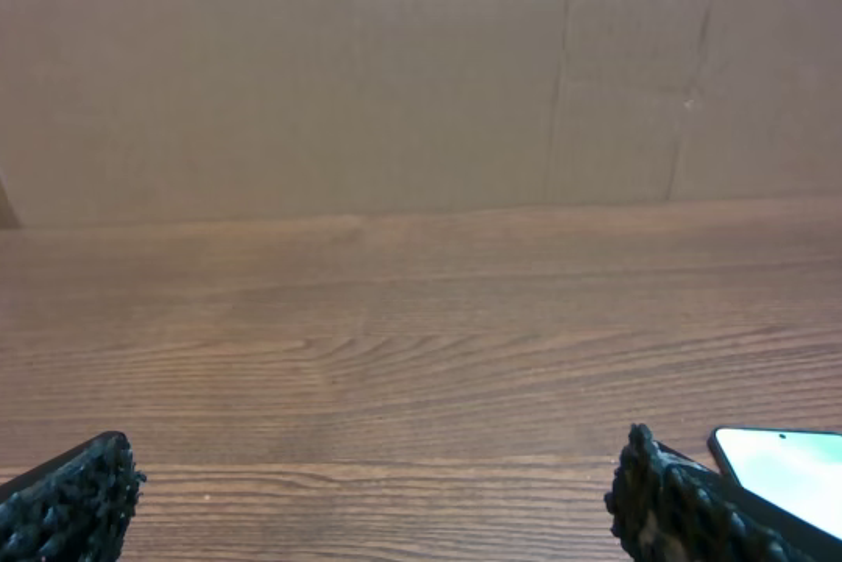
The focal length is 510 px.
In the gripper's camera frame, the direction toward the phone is down.
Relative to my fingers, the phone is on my right.
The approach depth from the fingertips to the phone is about 12 cm.
